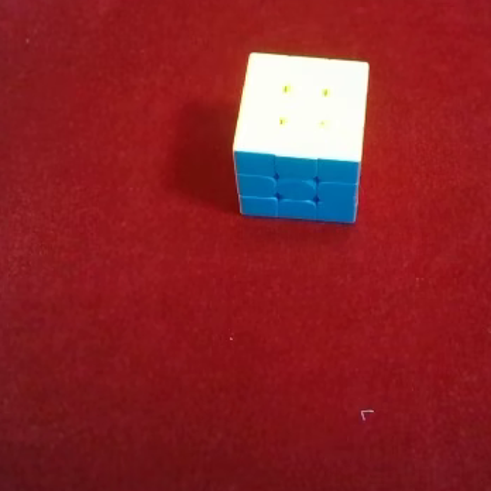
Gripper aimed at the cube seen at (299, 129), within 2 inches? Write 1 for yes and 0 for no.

0

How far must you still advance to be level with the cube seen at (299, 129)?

25.1 centimetres

